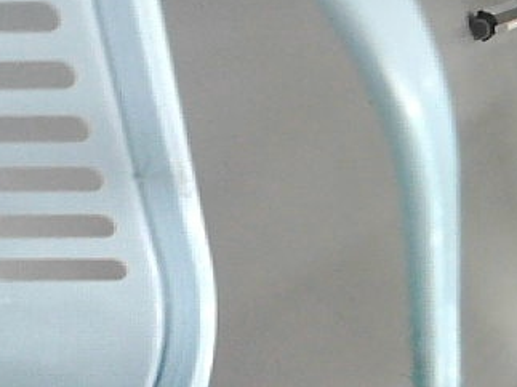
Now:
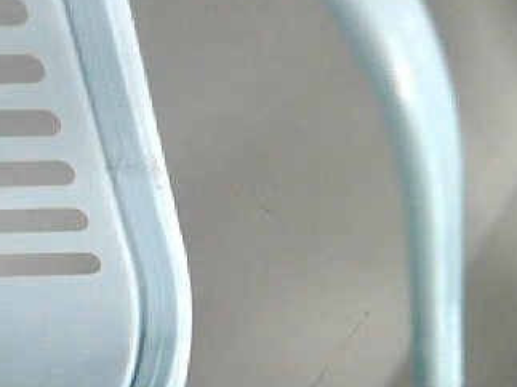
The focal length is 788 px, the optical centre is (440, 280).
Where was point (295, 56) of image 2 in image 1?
[383, 190]
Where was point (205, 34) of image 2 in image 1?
[314, 161]
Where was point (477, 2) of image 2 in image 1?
out of view
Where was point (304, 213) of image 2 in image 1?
[370, 328]
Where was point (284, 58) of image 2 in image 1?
[374, 190]
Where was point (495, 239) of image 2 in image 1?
out of view
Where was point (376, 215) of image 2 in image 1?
hidden
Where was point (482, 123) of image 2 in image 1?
out of view
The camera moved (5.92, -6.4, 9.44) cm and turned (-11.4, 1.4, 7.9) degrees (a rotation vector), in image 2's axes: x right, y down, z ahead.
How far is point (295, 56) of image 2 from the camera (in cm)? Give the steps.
In image 1: (383, 190)
Lens distortion: small
With the camera's turn undone = (383, 190) rotated by (11.4, -1.4, -7.9) degrees = (337, 36)
Shift in x = 337 − 295 = 42 px
Pixels from centre = 337 − 440 = -103 px
Depth = (focal length × move right − pixels from centre × move ahead) / shift = (788 × 5.92 − (-103) × 9.44) / 42 = (4664.96 − (-972.32)) / 42 = 5637.28 / 42 = 134.2 cm
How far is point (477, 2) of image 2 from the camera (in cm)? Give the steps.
In image 1: out of view, so can't triangulate
Depth by eye ≈ 179.1 cm
